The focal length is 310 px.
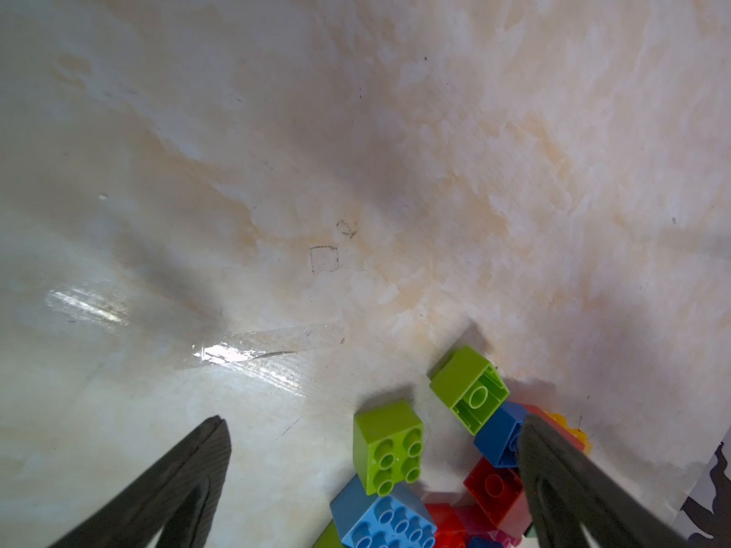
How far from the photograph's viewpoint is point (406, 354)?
16.7 centimetres

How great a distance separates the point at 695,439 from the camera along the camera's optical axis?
18.32 inches

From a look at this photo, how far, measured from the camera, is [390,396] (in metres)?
0.171

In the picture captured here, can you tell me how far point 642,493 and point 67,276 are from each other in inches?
25.14

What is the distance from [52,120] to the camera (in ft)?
0.281

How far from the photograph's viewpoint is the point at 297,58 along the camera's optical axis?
106mm

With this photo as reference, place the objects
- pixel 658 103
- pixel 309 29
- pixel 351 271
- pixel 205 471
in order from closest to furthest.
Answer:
pixel 205 471 → pixel 309 29 → pixel 351 271 → pixel 658 103

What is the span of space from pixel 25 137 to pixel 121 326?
5.8 cm

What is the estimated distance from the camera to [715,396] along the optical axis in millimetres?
448

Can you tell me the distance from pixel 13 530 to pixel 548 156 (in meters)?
0.277

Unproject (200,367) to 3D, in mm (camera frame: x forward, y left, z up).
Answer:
(123, 65, -35)

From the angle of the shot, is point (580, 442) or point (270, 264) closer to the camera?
point (270, 264)

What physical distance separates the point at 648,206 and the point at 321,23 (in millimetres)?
265

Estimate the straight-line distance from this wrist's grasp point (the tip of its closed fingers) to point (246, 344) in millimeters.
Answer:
62

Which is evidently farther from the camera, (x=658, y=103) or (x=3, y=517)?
(x=658, y=103)

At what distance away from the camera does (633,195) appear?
0.217 meters

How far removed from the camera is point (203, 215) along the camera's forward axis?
10.8 centimetres

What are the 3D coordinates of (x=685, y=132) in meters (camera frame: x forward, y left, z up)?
(0.223, -0.240, 0.100)

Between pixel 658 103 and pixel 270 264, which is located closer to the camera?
pixel 270 264

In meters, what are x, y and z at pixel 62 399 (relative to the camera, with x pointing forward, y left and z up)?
(0.107, 0.103, -0.040)

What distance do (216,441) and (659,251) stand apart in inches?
13.44

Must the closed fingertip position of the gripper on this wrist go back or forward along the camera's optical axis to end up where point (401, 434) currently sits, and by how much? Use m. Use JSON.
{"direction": "forward", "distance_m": 0.056}

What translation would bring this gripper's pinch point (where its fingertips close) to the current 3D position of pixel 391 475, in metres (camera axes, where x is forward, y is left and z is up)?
(0.062, -0.012, -0.049)

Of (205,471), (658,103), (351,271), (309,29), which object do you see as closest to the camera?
(205,471)

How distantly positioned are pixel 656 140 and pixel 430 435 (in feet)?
0.809

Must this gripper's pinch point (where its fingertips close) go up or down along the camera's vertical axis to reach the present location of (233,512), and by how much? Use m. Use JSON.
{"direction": "down", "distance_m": 0.058}

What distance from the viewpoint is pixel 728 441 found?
1.964 ft
